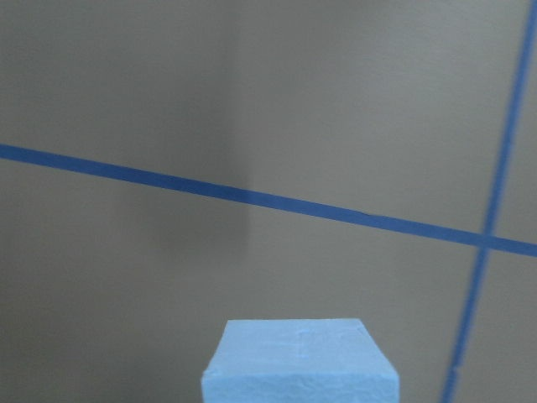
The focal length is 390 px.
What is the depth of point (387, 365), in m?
0.107
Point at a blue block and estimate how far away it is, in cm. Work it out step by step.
Location: (297, 360)
Endpoints: (211, 361), (387, 361)
Size in the image = 387 - 211 = 176 px
Real size ≈ 4.9 cm
Distance = focal length * real size / size in the image = 390 * 4.9 / 176 = 10.9 cm
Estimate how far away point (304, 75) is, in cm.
24.2
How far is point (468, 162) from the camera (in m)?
0.252
